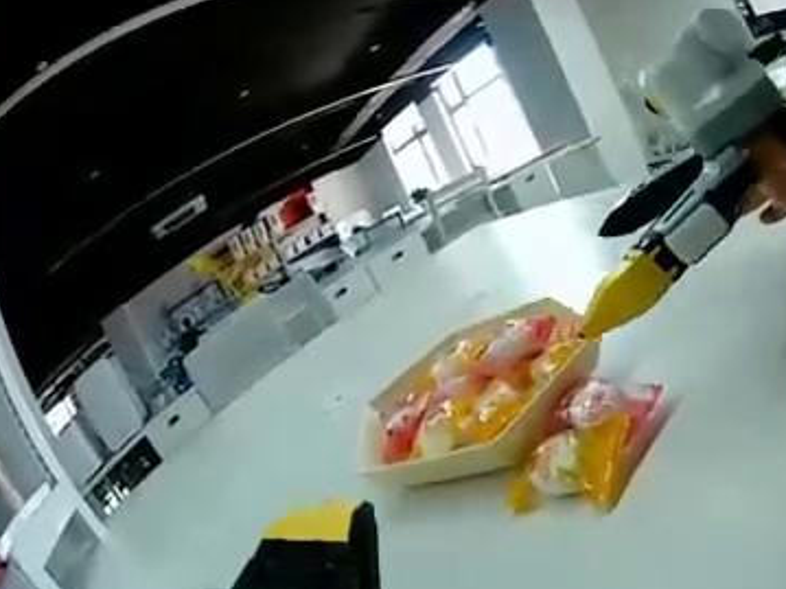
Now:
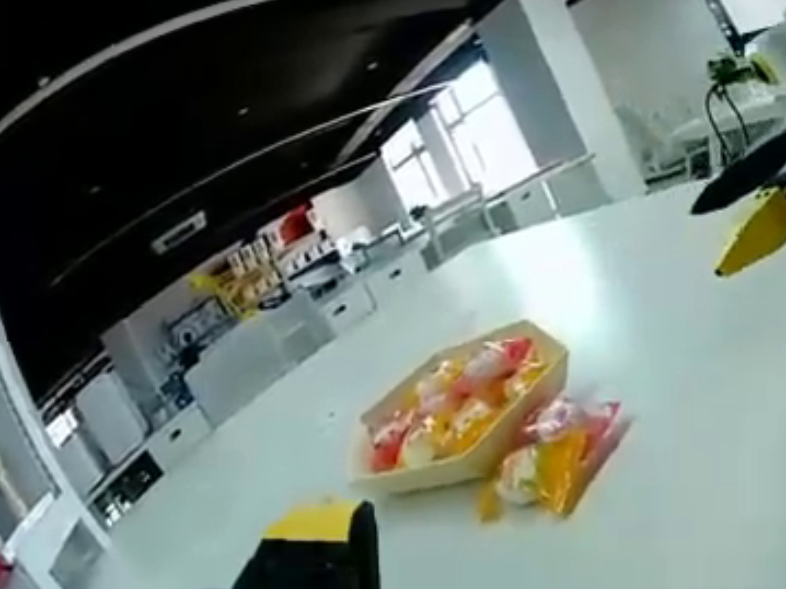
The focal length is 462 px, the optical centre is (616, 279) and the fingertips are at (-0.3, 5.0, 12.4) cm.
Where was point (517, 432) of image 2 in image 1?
[550, 417]
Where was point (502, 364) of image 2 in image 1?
[528, 343]
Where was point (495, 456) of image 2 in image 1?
[526, 443]
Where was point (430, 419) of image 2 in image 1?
[448, 403]
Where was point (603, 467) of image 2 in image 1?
[647, 454]
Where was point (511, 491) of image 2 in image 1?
[547, 481]
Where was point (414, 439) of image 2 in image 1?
[433, 424]
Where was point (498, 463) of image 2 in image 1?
[529, 450]
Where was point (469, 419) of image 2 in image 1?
[494, 403]
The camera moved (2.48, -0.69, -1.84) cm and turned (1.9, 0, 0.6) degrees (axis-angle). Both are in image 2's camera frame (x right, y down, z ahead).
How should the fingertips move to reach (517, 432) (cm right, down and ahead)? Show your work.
Match in image 1: (550, 417)
Lens distortion: too large to triangulate
Depth ≈ 28.2 cm
Right of the camera ≈ -6.4 cm
Down from the camera ≈ 9.9 cm
Offset = (right, down, depth) − fingertips = (-6.4, 9.9, 28.2) − (-0.3, 5.0, 12.4) = (-6.1, 4.9, 15.8) cm
Between the fingers? no
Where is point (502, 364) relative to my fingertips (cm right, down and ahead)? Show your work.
Match in image 1: (528, 343)
Lens distortion: too large to triangulate
Depth ≈ 35.0 cm
Right of the camera ≈ -8.9 cm
Down from the camera ≈ 6.7 cm
Offset = (right, down, depth) − fingertips = (-8.9, 6.7, 35.0) − (-0.3, 5.0, 12.4) = (-8.6, 1.7, 22.6) cm
Between the fingers? no
